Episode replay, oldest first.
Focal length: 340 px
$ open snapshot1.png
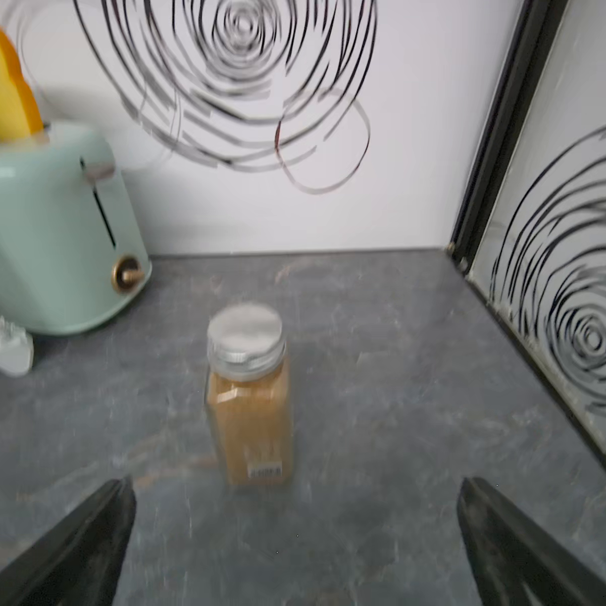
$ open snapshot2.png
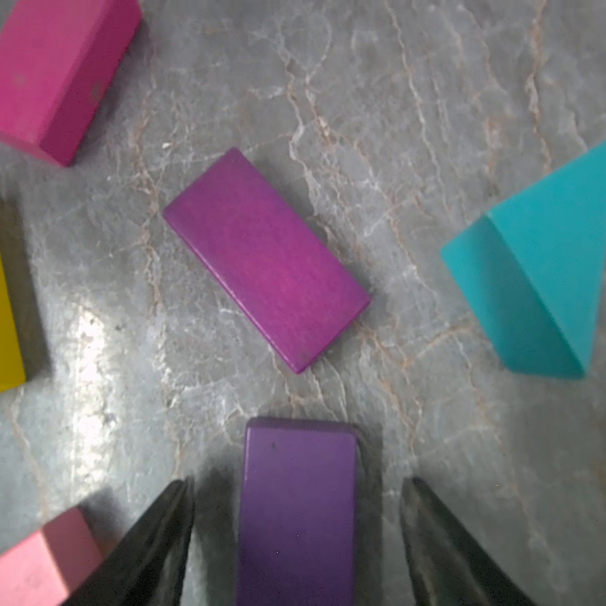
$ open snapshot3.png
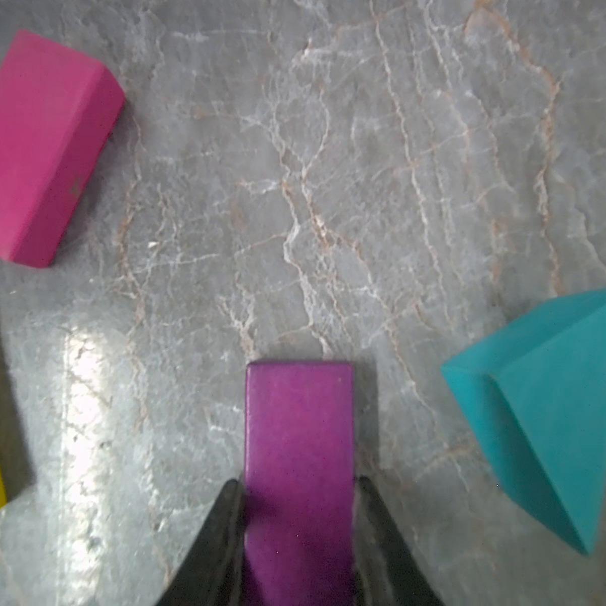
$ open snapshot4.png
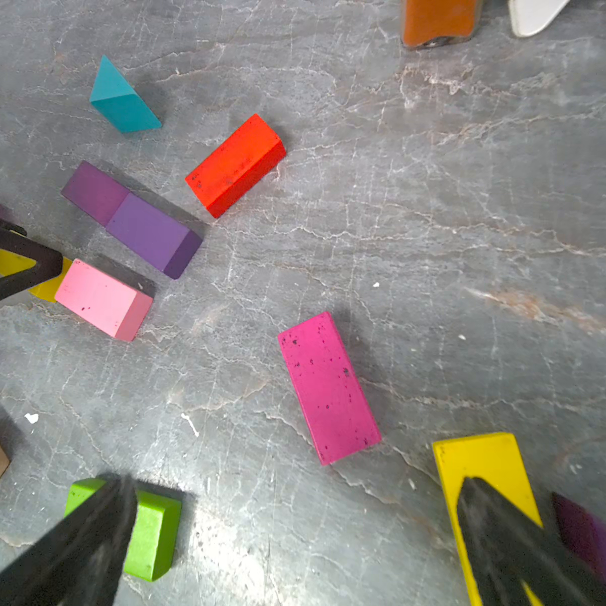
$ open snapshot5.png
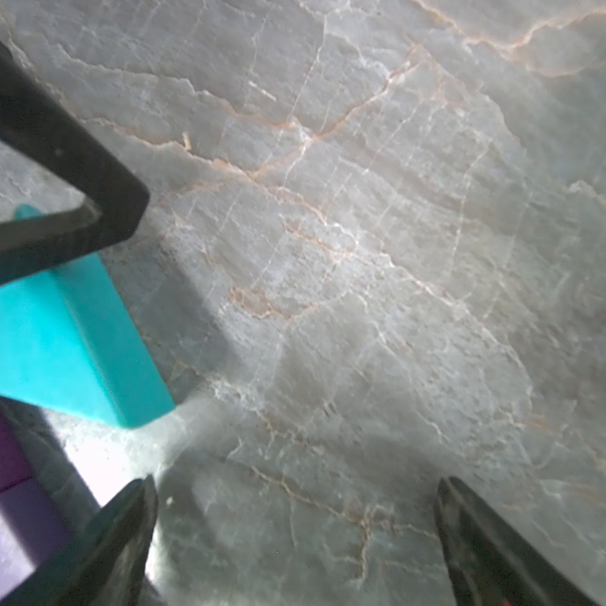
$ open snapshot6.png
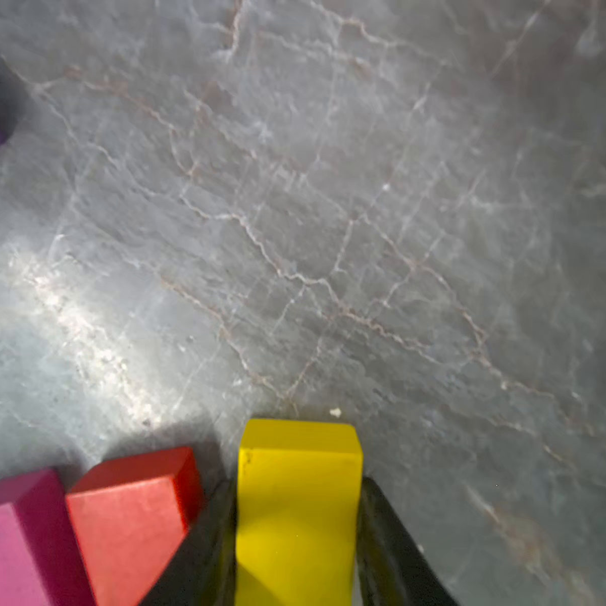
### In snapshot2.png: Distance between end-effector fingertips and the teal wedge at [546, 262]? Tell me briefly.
About 3.3 in from the teal wedge at [546, 262].

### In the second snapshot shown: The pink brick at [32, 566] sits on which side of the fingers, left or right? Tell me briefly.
Left!

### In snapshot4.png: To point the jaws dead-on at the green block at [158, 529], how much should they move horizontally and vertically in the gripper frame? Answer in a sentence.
Adjust 2.6 in left and 3.0 in down.

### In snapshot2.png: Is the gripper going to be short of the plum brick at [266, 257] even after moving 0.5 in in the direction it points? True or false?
True.

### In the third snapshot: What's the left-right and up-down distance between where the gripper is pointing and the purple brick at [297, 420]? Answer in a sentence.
It needs 0.0 in left and 0.9 in up.

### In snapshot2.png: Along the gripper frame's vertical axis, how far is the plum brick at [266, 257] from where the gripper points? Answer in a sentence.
The plum brick at [266, 257] is 2.2 in up.

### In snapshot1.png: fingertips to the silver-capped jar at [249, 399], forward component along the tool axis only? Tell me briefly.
About 3.1 in along the axis.

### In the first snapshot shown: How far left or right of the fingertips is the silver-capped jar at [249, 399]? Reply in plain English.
1.0 in left to line up with the silver-capped jar at [249, 399].

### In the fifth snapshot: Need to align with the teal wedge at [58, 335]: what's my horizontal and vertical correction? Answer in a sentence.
Jog 2.4 in left and 1.7 in up.

